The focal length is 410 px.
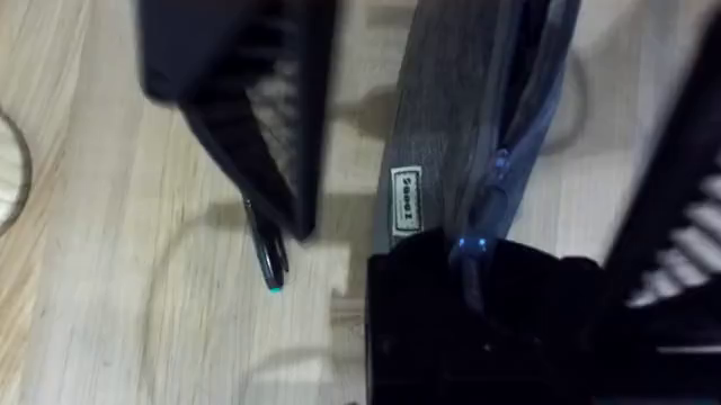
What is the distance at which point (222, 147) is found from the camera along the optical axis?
0.124m

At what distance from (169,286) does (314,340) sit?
9.7 centimetres

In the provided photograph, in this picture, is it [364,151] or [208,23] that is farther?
[364,151]

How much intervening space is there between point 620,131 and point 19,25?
1.311 feet

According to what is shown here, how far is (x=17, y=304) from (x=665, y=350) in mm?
329

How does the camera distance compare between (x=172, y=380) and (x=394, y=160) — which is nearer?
(x=394, y=160)

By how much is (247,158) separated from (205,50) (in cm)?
3.6

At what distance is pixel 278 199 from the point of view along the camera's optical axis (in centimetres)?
13.9

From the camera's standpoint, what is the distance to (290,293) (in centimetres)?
25.7

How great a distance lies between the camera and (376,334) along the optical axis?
12.9 centimetres

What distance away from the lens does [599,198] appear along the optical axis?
26.3 cm

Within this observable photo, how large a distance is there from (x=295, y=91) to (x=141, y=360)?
0.219m

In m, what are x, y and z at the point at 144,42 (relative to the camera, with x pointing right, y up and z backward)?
(-0.056, 0.044, -0.109)

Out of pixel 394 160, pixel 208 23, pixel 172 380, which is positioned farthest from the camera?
pixel 172 380

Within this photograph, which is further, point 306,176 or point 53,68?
point 53,68

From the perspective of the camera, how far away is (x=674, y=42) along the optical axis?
27.3cm

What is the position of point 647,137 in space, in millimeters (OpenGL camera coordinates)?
(189, 45, -267)

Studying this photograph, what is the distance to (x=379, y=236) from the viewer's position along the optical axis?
25.2 centimetres

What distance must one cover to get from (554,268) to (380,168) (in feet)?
0.434

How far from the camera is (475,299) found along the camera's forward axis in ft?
0.482

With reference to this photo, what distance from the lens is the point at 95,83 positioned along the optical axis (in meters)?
0.267

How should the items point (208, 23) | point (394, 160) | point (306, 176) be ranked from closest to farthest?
1. point (208, 23)
2. point (306, 176)
3. point (394, 160)

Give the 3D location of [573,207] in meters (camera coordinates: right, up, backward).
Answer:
(0.139, -0.001, -0.263)
